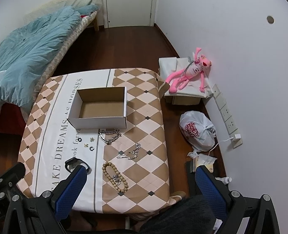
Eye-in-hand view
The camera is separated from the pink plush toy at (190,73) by 89.5 centimeters.
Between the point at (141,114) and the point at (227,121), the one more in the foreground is the point at (141,114).
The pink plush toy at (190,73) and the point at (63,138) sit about 90.5 centimeters from each other.
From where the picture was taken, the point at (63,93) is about 48.4 centimeters away.
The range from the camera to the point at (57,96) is 47.6 centimeters.
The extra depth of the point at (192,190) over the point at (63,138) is 29.9 centimeters.
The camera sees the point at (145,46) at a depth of 156.7 centimeters.
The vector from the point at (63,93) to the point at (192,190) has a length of 88.8 centimeters.
